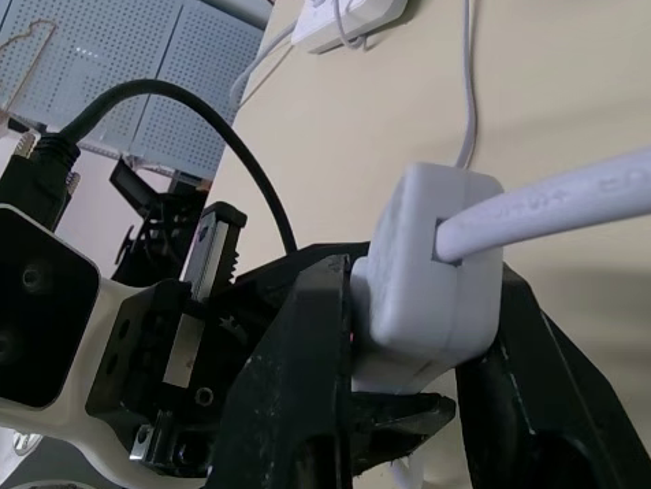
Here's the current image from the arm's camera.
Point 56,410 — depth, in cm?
14.7
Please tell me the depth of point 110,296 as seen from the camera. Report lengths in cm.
16.5
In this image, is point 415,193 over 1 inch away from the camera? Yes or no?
yes
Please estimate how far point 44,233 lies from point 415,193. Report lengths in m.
0.109
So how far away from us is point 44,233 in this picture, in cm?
14.0
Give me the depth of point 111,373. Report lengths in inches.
6.1
